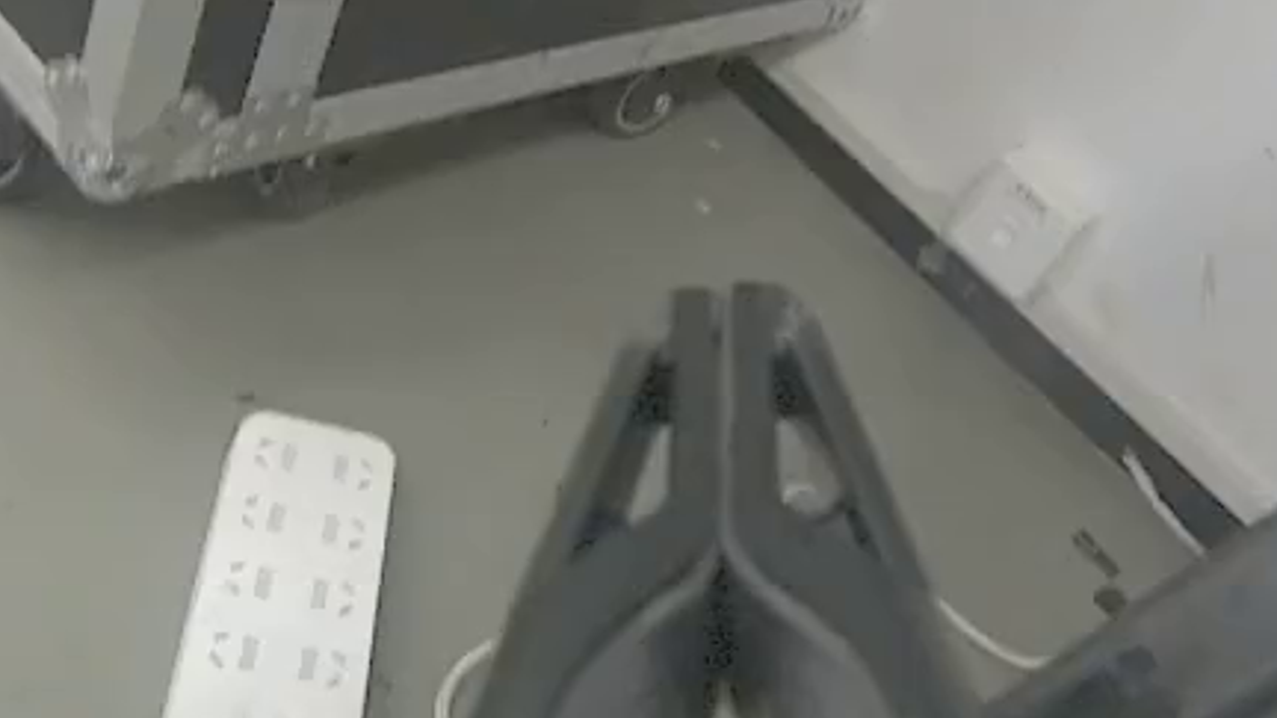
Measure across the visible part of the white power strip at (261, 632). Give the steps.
Physical size ~ 9.6 cm
Edges: (189, 616), (370, 656)
Size in the image = sqrt((370 - 189)**2 + (656 - 616)**2) = 185 px
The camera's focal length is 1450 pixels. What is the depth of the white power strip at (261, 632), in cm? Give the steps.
Distance = focal length * physical size / size in the image = 1450 * 9.6 / 185 = 75.2 cm
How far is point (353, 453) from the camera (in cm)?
87.2
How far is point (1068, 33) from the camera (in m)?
1.246
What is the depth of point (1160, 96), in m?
1.212
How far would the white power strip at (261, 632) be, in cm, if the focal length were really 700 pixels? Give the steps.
Distance = focal length * physical size / size in the image = 700 * 9.6 / 185 = 36.3 cm
